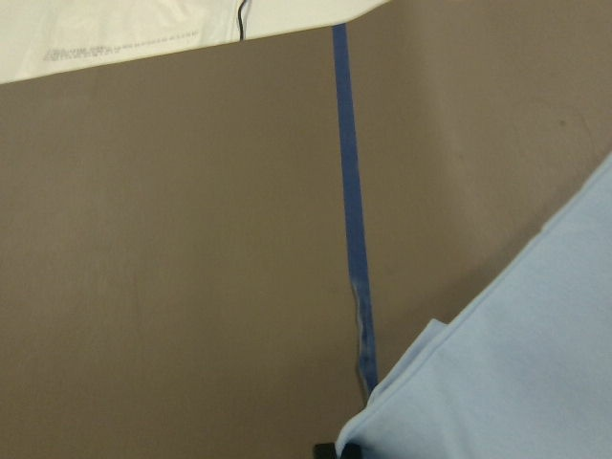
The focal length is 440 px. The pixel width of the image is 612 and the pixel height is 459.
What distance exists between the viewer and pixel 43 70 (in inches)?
21.77

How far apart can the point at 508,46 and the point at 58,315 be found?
0.320 metres

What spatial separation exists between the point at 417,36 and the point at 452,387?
0.229 metres

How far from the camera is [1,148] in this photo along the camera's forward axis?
33.2 cm

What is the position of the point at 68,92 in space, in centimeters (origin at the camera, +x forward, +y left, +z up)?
(34.9, 18.7, 11.0)

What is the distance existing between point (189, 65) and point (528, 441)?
31.8 centimetres

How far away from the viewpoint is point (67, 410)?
0.225 meters

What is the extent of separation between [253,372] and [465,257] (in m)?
0.119

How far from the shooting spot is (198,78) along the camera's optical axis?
32.8 centimetres

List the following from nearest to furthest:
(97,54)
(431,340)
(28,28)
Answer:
(431,340) → (97,54) → (28,28)

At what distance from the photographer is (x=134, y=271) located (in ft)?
0.846

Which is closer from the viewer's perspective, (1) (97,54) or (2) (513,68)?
(2) (513,68)

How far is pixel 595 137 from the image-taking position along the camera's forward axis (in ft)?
0.794

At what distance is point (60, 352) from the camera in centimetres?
24.2

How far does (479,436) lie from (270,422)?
9.0cm

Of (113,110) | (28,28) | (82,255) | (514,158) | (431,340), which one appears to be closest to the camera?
(431,340)

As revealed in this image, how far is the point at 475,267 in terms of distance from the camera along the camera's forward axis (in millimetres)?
220

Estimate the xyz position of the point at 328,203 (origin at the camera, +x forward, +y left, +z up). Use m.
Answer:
(0.254, -0.013, 0.017)

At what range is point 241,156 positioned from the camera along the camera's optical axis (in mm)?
284

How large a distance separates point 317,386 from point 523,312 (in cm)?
10.0

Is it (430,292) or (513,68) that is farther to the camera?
(513,68)

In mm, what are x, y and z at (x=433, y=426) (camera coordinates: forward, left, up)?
(182, -52, -80)

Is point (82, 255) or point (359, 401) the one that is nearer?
point (359, 401)
